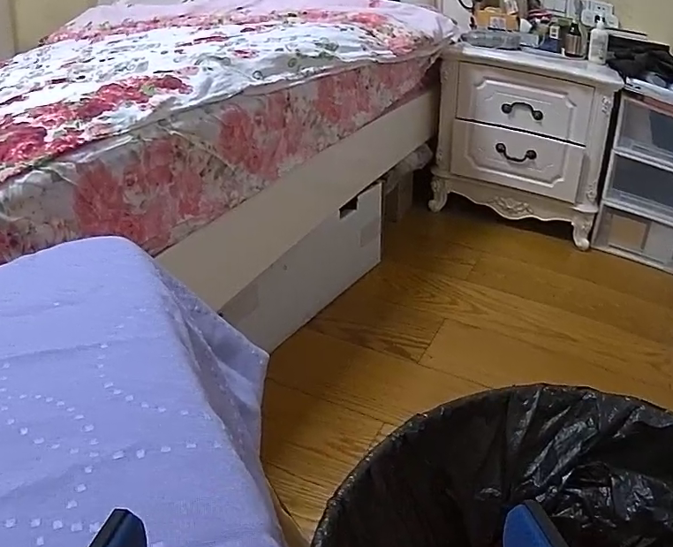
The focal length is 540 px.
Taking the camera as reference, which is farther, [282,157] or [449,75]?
[449,75]

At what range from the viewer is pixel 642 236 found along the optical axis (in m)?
1.53

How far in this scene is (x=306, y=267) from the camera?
3.946ft

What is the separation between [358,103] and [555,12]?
1.01 m

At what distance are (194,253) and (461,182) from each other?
3.613ft

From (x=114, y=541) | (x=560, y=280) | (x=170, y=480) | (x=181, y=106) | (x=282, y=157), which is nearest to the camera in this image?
(x=114, y=541)

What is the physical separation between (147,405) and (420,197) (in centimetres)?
168.0

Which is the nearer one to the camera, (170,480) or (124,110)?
(170,480)

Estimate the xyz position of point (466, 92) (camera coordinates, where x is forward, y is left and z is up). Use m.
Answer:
(1.552, -0.389, 0.559)

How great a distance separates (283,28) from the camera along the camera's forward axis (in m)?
1.25

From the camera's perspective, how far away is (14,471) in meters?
0.17

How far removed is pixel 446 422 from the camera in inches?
11.48

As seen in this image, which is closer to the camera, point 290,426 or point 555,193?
point 290,426

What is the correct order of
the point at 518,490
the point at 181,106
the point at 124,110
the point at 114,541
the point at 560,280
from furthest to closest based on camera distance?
the point at 560,280 > the point at 181,106 > the point at 124,110 > the point at 518,490 > the point at 114,541

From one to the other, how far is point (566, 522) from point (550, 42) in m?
1.68

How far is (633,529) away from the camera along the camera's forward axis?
9.94 inches

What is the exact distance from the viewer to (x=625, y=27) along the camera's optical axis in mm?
1576

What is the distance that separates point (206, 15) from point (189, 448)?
178.0 centimetres

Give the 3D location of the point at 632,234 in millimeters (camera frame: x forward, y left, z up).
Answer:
(1545, -935, 159)

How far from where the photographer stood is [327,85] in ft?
3.42

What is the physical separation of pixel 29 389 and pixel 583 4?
6.551ft

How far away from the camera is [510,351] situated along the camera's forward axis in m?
1.20

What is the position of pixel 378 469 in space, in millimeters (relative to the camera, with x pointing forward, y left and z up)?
(261, -22, -98)
